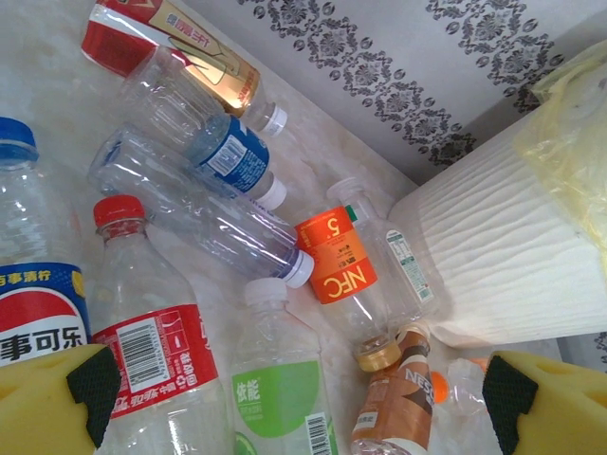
As the crow flies, the red-labelled bottle located at column 156, row 355 to the orange-labelled bottle located at column 337, row 256 is 175 mm.
The distance from the camera to the point at column 542, row 56 is 432 mm.
The photo places the green-labelled bottle located at column 280, row 398 at a depth of 235 mm.
Looking through the camera, the point at column 359, row 79 is about 484 mm away.
Between the red-labelled bottle located at column 156, row 355 and the orange-labelled bottle located at column 337, row 256, the lens is nearest to the red-labelled bottle.
When the point at column 171, row 268 and the point at column 487, row 75 are compared by camera distance, the farther is the point at column 487, row 75.
The z-distance from the camera to the point at column 532, row 379 is 75 mm.
Taking depth into account, the green-labelled bottle located at column 280, row 398 and the point at column 232, row 101 are 244 mm apart.
